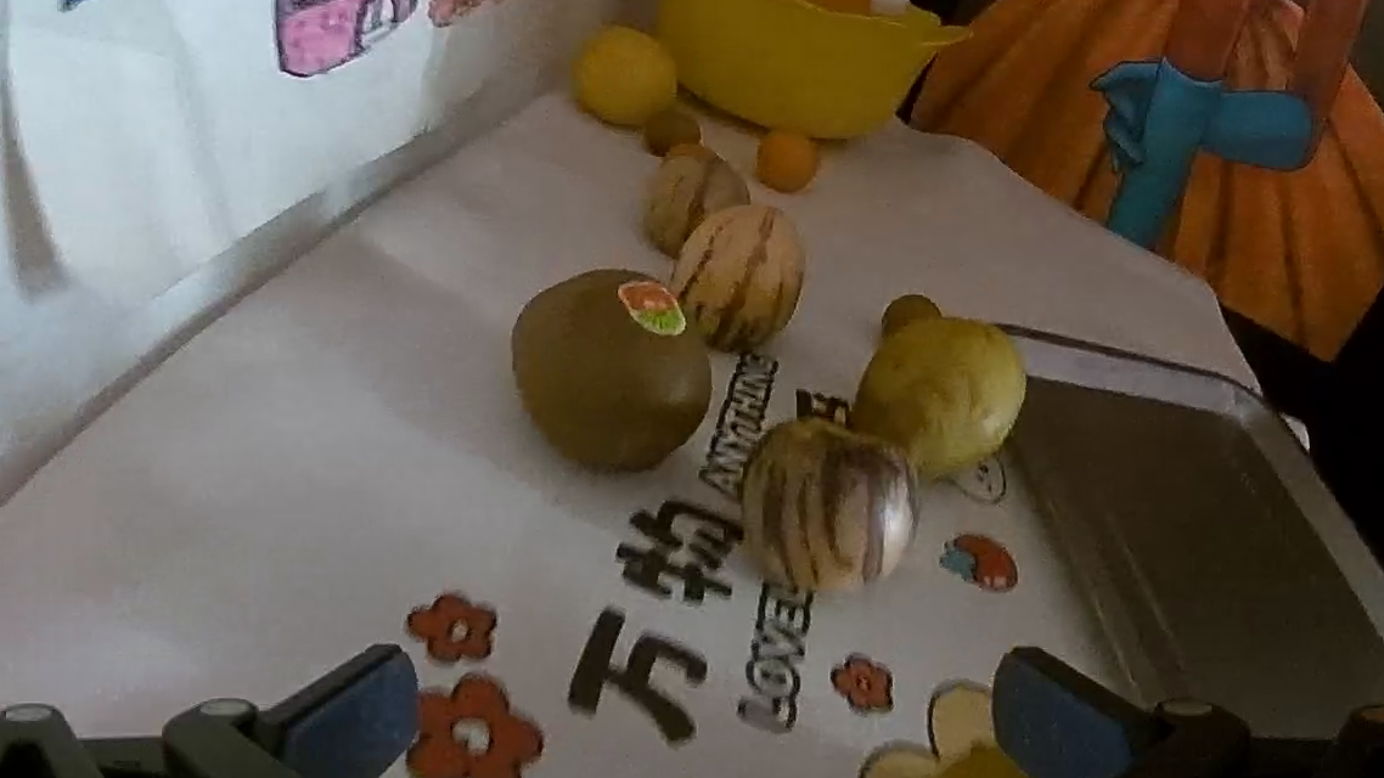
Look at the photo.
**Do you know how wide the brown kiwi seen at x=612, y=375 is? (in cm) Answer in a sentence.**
The width of the brown kiwi seen at x=612, y=375 is 5.2 cm.

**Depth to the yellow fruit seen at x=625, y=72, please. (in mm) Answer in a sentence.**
From where the picture was taken, the yellow fruit seen at x=625, y=72 is about 467 mm away.

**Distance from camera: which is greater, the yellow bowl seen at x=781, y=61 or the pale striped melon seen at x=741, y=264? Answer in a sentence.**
Comparing the pale striped melon seen at x=741, y=264 and the yellow bowl seen at x=781, y=61, the more distant object is the yellow bowl.

